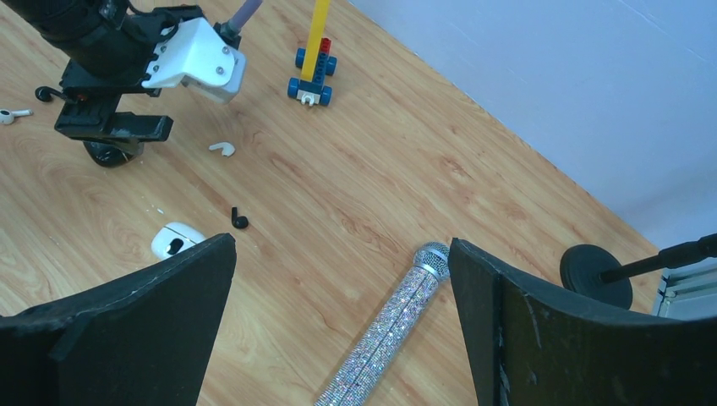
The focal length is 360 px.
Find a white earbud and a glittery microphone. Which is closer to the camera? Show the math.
White earbud: at (21, 113), depth ≈ 42.0 cm
Glittery microphone: at (354, 381), depth ≈ 35.5 cm
Depths: 35.5 < 42.0
Closer: glittery microphone
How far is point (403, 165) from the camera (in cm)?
53.3
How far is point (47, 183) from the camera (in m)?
0.396
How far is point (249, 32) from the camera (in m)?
0.573
